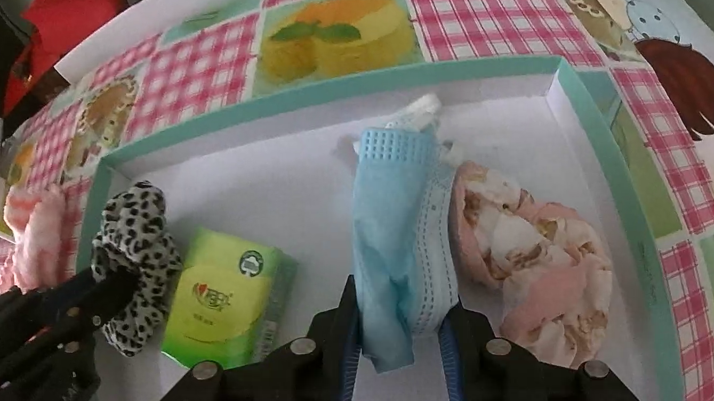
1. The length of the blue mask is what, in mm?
close to 80 millimeters
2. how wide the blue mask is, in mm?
Around 32 millimeters, I'd say.
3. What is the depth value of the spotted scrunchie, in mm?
Estimated at 110 millimeters.
